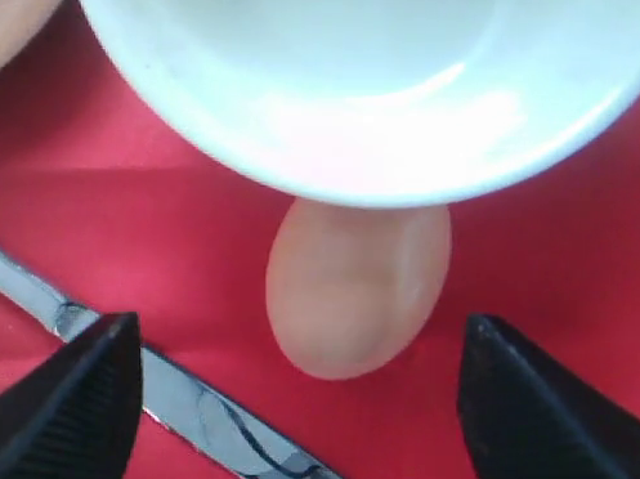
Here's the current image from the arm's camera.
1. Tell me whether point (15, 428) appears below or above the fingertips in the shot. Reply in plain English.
Point (15, 428) appears below the fingertips in the shot.
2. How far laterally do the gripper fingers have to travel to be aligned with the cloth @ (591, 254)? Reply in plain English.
Measured sideways from the fingers, the position of the cloth is 7.8 cm right.
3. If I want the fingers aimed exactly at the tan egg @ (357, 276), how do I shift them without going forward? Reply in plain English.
The alignment correction needed for the tan egg @ (357, 276) in the gripper's frame is 1.2 cm right and 0.3 cm up.
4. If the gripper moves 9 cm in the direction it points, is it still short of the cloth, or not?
No
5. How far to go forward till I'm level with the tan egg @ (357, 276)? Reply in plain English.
For the fingertips to be even with the tan egg @ (357, 276), the arm must advance 2.7 cm.
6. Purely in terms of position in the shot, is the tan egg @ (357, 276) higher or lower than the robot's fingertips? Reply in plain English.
In the shot, the tan egg @ (357, 276) appears higher than the robot's fingertips.
